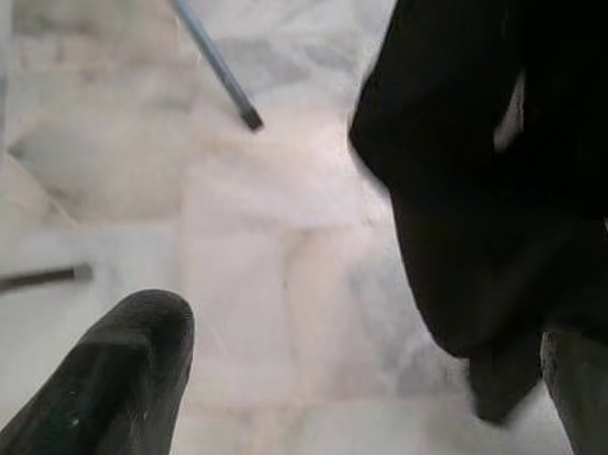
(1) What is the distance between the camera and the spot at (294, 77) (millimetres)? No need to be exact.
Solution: About 920mm.
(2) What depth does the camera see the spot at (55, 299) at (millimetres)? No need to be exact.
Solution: About 820mm.
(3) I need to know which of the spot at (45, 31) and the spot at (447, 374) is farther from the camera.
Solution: The spot at (45, 31).
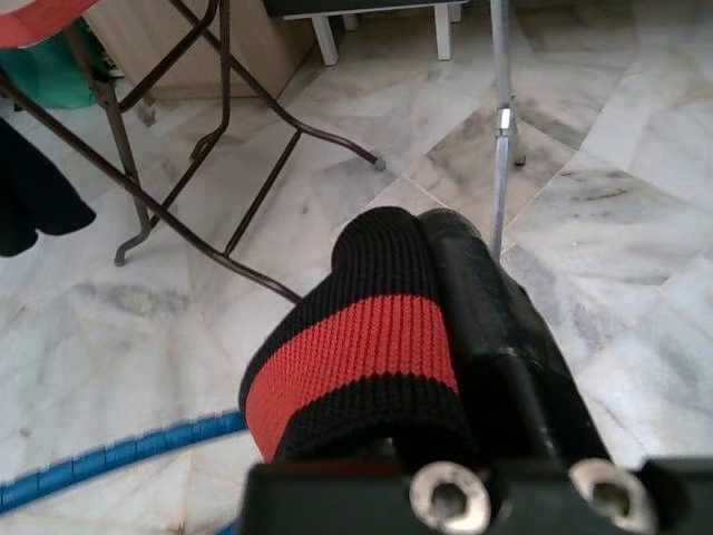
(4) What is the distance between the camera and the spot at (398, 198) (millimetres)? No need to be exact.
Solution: About 1072mm.
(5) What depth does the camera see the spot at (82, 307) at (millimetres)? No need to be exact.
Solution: About 1100mm.
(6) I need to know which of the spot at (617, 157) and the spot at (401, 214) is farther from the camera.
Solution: The spot at (617, 157).
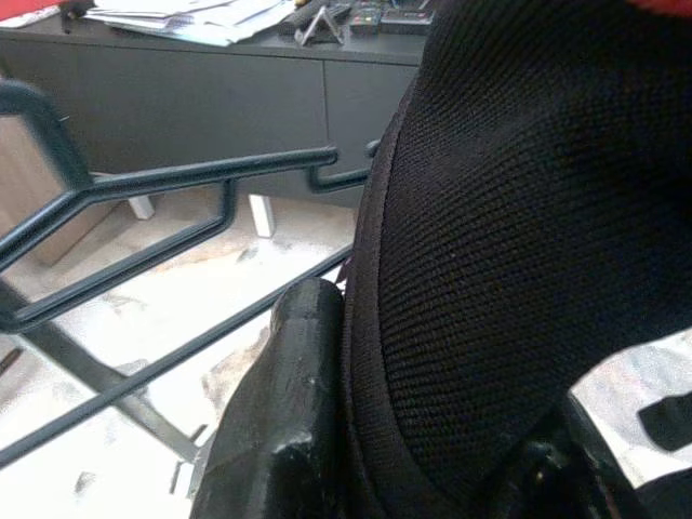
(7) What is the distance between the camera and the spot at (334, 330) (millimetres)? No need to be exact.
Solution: About 73mm.
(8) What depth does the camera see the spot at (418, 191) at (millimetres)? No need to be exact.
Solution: About 64mm.
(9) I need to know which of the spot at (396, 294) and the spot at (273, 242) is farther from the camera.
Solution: The spot at (273, 242).
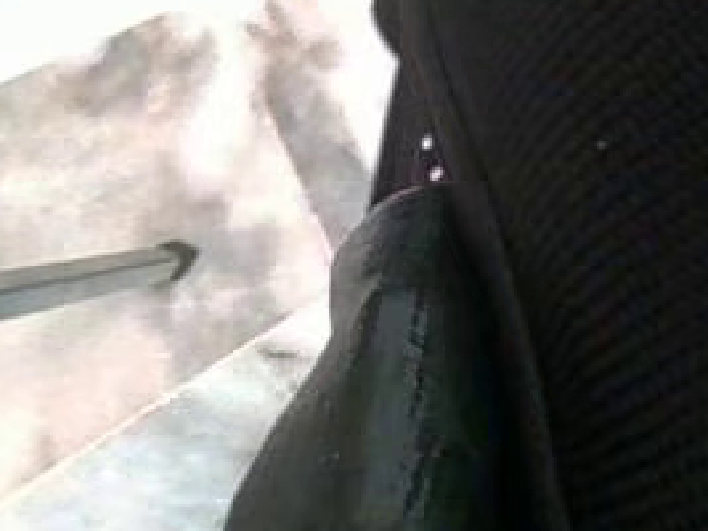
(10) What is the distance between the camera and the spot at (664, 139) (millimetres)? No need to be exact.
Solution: About 59mm.
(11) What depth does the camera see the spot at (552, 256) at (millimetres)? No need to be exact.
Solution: About 64mm.
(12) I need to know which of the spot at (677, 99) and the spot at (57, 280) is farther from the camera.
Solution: The spot at (57, 280).
